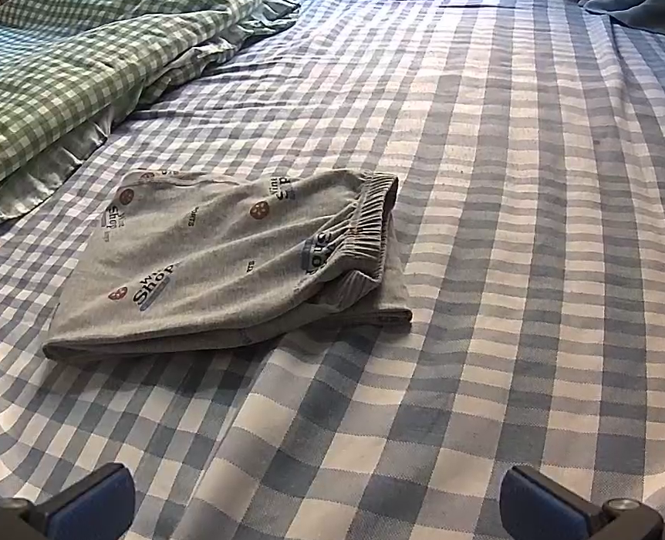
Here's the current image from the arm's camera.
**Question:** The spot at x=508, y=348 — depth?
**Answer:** Around 372 mm.

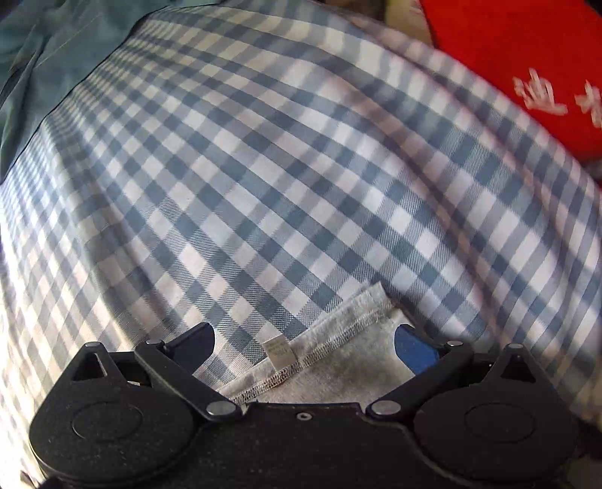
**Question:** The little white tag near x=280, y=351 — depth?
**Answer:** Around 178 mm.

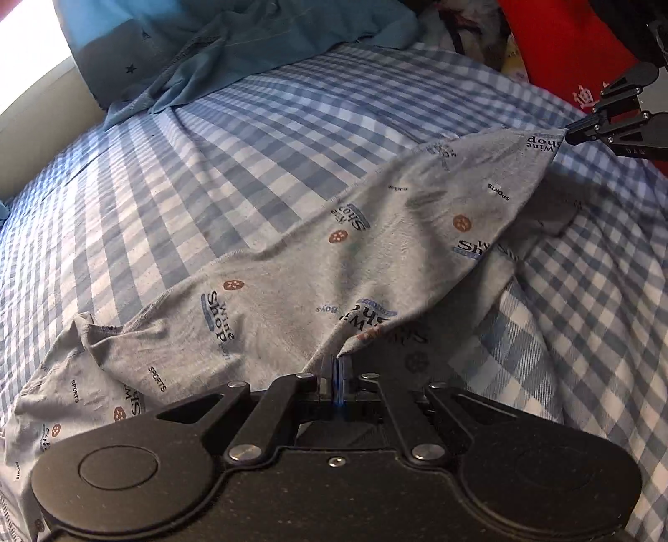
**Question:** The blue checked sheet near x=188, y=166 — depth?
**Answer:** Around 389 mm.

